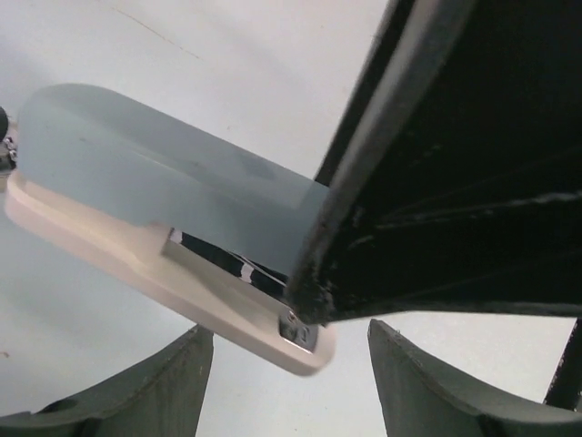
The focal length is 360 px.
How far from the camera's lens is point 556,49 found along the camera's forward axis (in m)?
0.04

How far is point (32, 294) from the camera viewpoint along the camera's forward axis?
0.623ft

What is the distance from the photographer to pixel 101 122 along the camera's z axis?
84mm

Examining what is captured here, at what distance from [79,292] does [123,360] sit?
0.15 meters

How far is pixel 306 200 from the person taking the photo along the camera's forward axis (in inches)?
3.55

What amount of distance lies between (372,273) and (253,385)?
159mm

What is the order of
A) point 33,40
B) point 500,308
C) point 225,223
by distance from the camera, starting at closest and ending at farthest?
point 500,308, point 225,223, point 33,40

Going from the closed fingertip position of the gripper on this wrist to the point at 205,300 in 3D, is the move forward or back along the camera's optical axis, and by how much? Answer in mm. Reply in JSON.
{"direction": "back", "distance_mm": 56}

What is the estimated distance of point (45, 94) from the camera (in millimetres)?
84

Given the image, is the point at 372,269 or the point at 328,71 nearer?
the point at 372,269

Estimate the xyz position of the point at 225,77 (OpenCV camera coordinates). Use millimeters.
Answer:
(-43, -89, 220)

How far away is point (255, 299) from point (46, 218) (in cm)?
5.7

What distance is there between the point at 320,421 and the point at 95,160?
196 millimetres

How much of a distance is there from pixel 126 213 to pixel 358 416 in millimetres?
201

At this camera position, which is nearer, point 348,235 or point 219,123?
point 348,235

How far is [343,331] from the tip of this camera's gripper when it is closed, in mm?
104

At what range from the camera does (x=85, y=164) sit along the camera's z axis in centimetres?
8.5

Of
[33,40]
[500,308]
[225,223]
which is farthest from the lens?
[33,40]

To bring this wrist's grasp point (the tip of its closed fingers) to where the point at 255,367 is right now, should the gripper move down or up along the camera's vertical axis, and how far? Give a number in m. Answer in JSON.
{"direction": "down", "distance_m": 0.067}

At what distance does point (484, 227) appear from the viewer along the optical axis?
6.3 cm

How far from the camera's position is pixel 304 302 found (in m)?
0.09

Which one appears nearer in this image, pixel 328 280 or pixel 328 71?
pixel 328 280

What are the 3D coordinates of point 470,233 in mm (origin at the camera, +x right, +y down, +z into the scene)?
(32, 2, 64)

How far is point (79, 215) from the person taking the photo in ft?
0.30

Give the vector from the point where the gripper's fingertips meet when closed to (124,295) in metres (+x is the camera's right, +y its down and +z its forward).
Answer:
(-0.095, 0.024, 0.051)

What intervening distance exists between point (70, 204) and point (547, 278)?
10.6 cm

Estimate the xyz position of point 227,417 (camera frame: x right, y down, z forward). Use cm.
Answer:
(-3.9, 11.4, 20.5)
